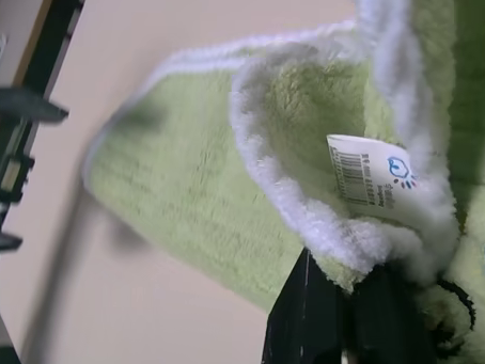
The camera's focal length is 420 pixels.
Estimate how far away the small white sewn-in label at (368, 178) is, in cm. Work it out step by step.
Physical span ≈ 2.4 cm
Edge pixels: (335, 173), (416, 186)
Apparent span = sqrt((416 - 335)^2 + (186 - 173)^2) = 82 px
Depth = focal length * physical span / apparent span = 420 * 2.4 / 82 = 12.3 cm
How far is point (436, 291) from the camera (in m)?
0.11
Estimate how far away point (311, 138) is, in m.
0.13
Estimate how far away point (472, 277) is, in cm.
11.2
